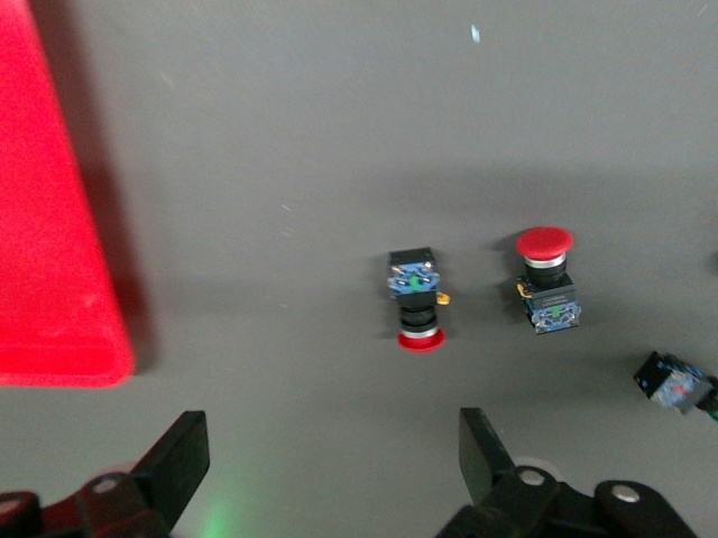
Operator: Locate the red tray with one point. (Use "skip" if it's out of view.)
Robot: column 46, row 223
